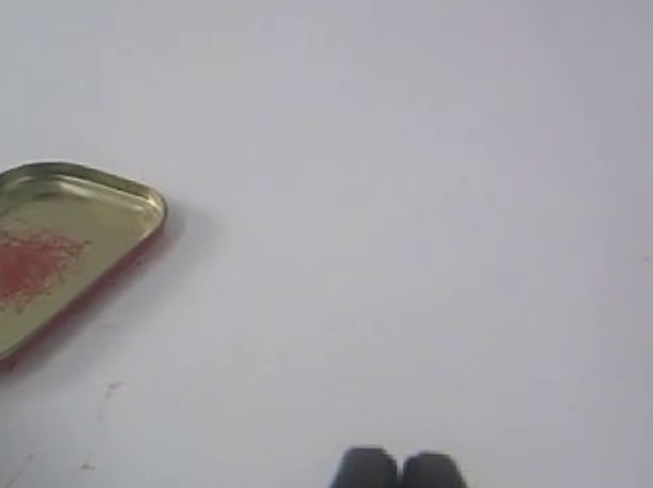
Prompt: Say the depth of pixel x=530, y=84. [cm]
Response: roughly 54.3 centimetres

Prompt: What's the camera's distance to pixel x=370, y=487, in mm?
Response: roughly 102 millimetres

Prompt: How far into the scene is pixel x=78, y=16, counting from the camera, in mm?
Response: roughly 614 millimetres

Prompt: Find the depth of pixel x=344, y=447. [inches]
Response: roughly 13.1 inches

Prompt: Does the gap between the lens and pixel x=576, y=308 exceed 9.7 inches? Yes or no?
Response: yes

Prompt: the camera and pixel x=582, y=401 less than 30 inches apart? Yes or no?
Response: yes

